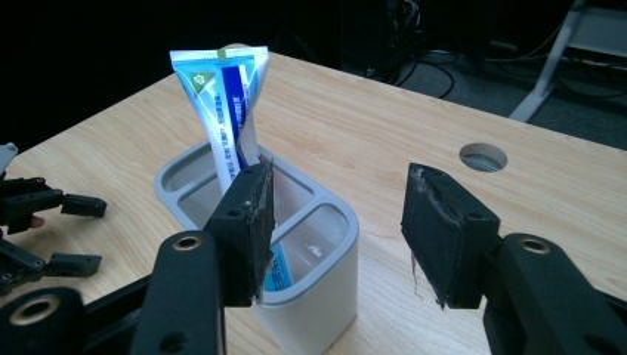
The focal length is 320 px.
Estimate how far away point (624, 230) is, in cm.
28.0
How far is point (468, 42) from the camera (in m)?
1.52
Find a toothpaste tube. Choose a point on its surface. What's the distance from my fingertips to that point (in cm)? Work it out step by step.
Where the fingertips would meet: pixel (338, 202), depth: about 11.2 cm
Toothpaste tube: pixel (221, 74), depth: about 19.6 cm
Forward = object depth - fingertip depth = 19.6 - 11.2 = 8.4 cm
Right of the fingertips: about -6.5 cm
Down from the fingertips: about -7.2 cm
Straight-line distance = sqrt(forward^2 + right^2 + down^2) = sqrt(8.4^2 + (-6.5)^2 + (-7.2)^2) = 12.8 cm
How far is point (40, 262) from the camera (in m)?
0.27
